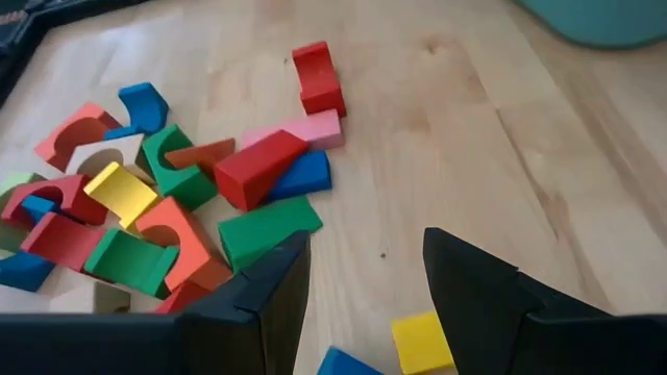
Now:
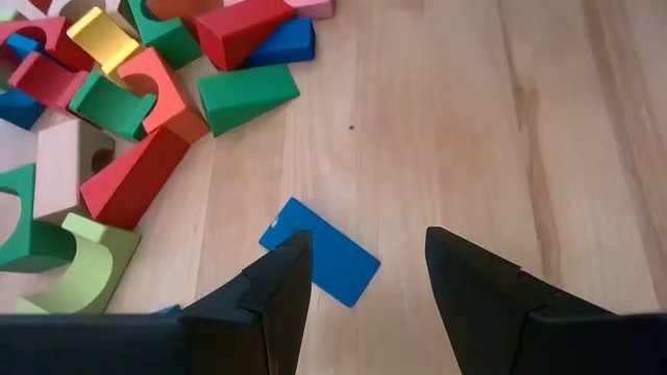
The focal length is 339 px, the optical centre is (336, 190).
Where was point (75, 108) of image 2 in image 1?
[91, 269]
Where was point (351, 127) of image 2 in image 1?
[383, 255]
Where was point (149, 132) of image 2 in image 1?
[172, 290]
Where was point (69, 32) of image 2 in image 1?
[86, 189]
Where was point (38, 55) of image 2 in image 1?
[53, 215]
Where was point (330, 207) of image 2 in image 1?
[376, 351]
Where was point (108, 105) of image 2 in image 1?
[125, 260]
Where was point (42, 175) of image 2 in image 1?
hidden
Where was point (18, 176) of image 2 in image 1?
hidden
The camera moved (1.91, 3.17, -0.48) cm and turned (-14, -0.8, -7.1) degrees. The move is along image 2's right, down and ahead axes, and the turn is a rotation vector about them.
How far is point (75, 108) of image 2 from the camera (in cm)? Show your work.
In image 1: (91, 269)
Lens distortion: small
Without the rotation = (91, 269) rotated by (14, 0.8, 7.1) degrees = (99, 155)
Parallax in y = 155 − 108 = 47 px
Pixels from centre = 155 − 190 = -35 px
Depth = (focal length × move down − pixels from centre × move ahead) / parallax = (339 × 3.17 − (-35) × (-0.48)) / 47 = (1074.63 − 16.8) / 47 = 1057.83 / 47 = 22.5 cm
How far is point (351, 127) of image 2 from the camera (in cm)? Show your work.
In image 1: (383, 255)
Lens distortion: small
Without the rotation = (383, 255) rotated by (14, 0.8, 7.1) degrees = (384, 177)
Parallax in y = 177 − 127 = 50 px
Pixels from centre = 177 − 190 = -13 px
Depth = (focal length × move down − pixels from centre × move ahead) / parallax = (339 × 3.17 − (-13) × (-0.48)) / 50 = (1074.63 − 6.24) / 50 = 1068.39 / 50 = 21.4 cm
